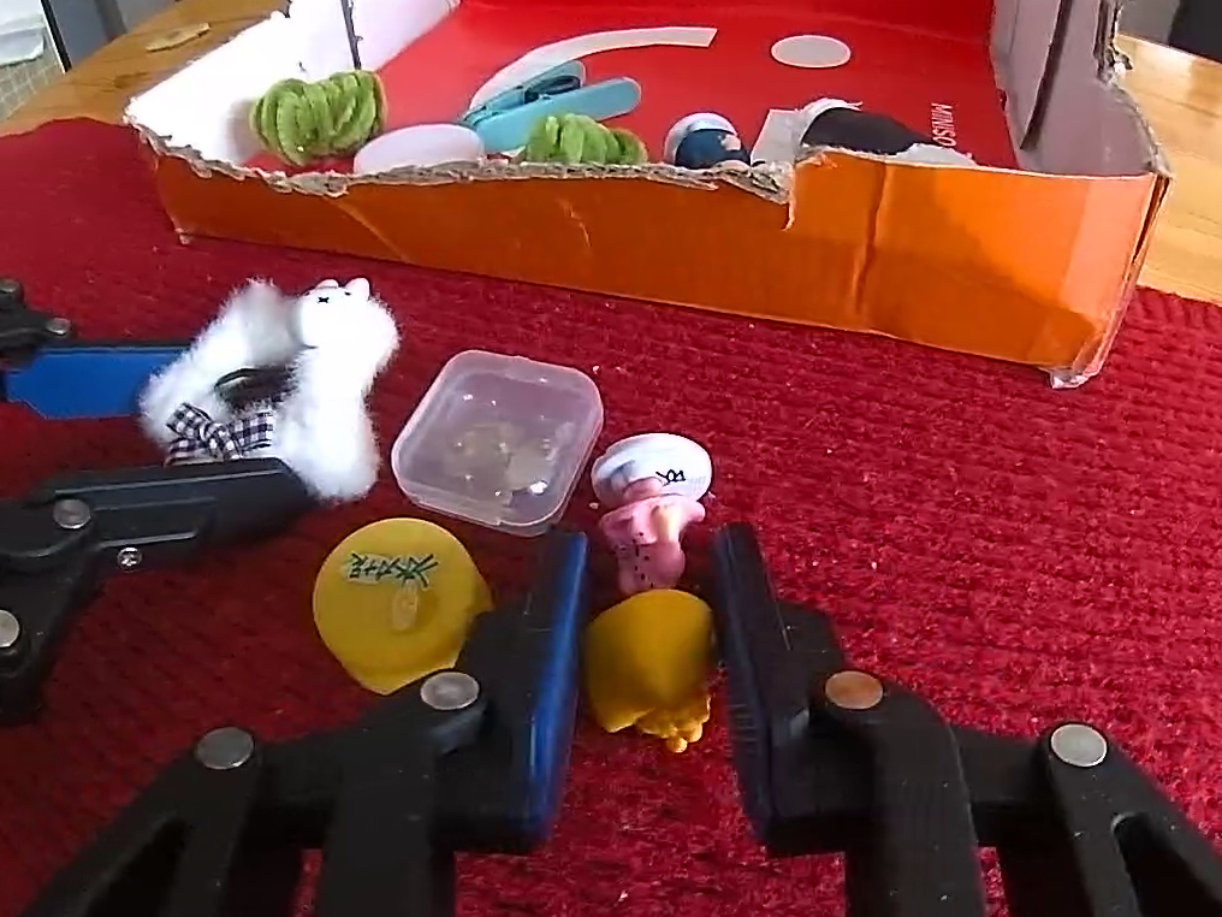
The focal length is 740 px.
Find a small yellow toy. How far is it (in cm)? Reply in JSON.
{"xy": [646, 652], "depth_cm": 9.7}
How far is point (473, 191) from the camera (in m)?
0.137
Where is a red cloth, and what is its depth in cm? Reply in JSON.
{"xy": [1167, 566], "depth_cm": 11.5}
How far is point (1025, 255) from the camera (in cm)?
12.5
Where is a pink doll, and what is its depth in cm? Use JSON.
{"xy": [652, 479], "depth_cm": 11.9}
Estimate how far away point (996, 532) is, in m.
0.125
